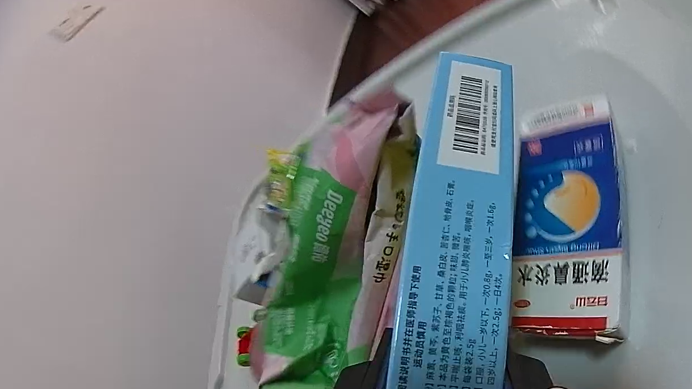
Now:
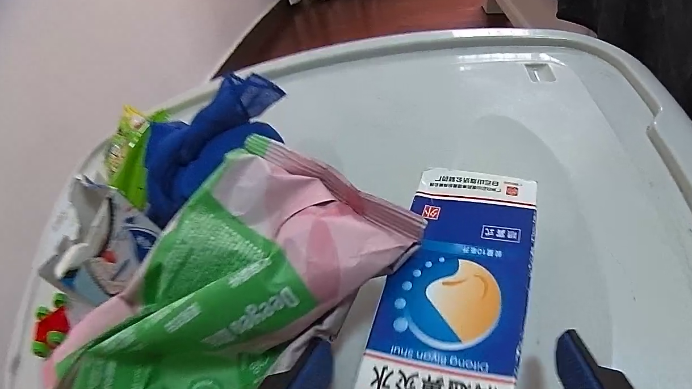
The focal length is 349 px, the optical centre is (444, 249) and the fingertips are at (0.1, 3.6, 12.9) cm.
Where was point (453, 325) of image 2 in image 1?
[568, 221]
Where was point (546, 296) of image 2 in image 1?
[651, 189]
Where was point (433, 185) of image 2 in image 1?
[530, 126]
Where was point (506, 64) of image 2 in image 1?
[574, 2]
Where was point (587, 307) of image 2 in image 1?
out of view
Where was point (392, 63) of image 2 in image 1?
[485, 34]
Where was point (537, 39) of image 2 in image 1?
out of view
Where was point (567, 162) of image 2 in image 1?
[649, 71]
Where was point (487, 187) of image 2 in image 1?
[570, 113]
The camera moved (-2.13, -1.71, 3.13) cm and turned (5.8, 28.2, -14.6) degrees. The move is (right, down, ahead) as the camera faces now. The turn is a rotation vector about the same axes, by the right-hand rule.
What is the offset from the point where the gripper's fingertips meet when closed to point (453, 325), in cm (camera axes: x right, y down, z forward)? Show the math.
In image 1: (568, 221)
Lens distortion: too large to triangulate
Depth ~ 11.1 cm
Right of the camera = (x - centre x) * depth / focal length = (453 - 444) * 11.1 / 349 = 0.3 cm
Down from the camera = (y - centre y) * depth / focal length = (325 - 249) * 11.1 / 349 = 2.4 cm
From the fingertips = (right, down, depth) - fingertips = (0.3, 2.4, 11.1) - (0.1, 3.6, 12.9) = (0.2, -1.2, -1.8) cm
Between the fingers? maybe
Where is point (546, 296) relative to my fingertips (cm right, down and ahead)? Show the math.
In image 1: (651, 189)
Lens distortion: too large to triangulate
Depth ~ 14.6 cm
Right of the camera = (x - centre x) * depth / focal length = (546 - 444) * 14.6 / 349 = 4.3 cm
Down from the camera = (y - centre y) * depth / focal length = (296 - 249) * 14.6 / 349 = 2.0 cm
From the fingertips = (right, down, depth) - fingertips = (4.3, 2.0, 14.6) - (0.1, 3.6, 12.9) = (4.2, -1.6, 1.7) cm
Between the fingers? no
